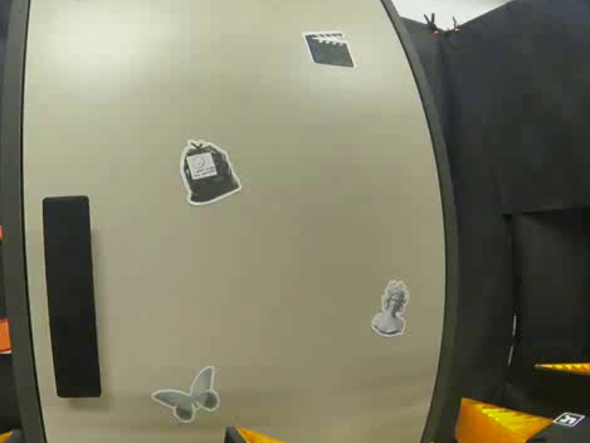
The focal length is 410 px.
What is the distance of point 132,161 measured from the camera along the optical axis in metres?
0.254

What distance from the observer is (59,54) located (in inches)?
9.61

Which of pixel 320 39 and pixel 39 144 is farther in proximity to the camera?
pixel 320 39

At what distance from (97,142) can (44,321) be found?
0.476ft

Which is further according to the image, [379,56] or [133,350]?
[379,56]

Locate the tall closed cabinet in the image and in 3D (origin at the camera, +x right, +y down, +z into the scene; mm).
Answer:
(234, 281), at (-41, 46, 271)

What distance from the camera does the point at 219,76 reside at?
290mm

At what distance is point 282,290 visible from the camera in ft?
0.934

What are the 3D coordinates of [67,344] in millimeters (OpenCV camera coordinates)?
(-142, 90, 215)

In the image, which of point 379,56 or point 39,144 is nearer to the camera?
point 39,144

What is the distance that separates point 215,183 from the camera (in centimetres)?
27.5

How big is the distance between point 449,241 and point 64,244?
31.9 centimetres

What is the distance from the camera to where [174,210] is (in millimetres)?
261

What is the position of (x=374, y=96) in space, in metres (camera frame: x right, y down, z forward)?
(0.079, -0.124, 0.343)

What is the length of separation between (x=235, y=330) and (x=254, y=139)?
6.14 inches

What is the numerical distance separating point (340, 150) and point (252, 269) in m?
0.129

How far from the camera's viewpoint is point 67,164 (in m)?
0.236

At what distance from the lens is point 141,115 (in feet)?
0.858
